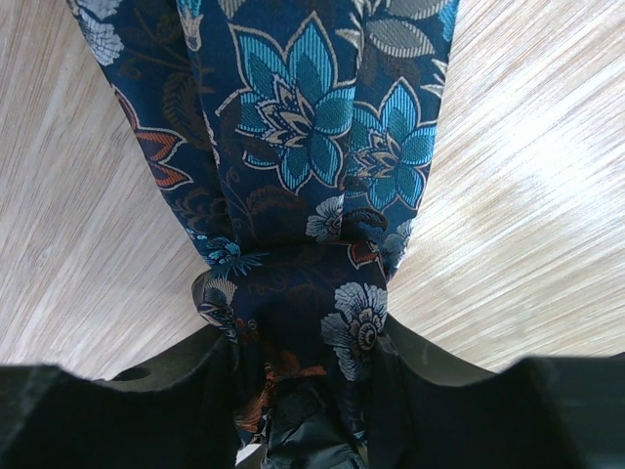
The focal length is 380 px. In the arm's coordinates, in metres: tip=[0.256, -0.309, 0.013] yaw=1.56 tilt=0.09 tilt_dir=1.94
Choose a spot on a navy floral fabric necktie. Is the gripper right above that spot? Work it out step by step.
Navy floral fabric necktie: pixel (283, 116)
Going straight down, the gripper lands at: (304, 282)
Error right in the image ≈ -0.005 m
Error up in the image ≈ 0.085 m
Image right, in the arm's axes = (cos(yaw), sin(yaw)) = (cos(1.56), sin(1.56)) = (0.011, 1.000)
Image up, in the arm's axes = (-sin(yaw), cos(yaw)) = (-1.000, 0.011)
Move = error right * image right + error up * image up = -0.005 * (0.011, 1.000) + 0.085 * (-1.000, 0.011) = (-0.085, -0.004) m
New position = tip + move = (0.256, -0.309) + (-0.085, -0.004) = (0.171, -0.313) m
Distance to move = sqrt((-0.085)^2 + (-0.004)^2) = 0.085 m
Lined up (within 0.02 m)? 0.085 >= 0.02, so no
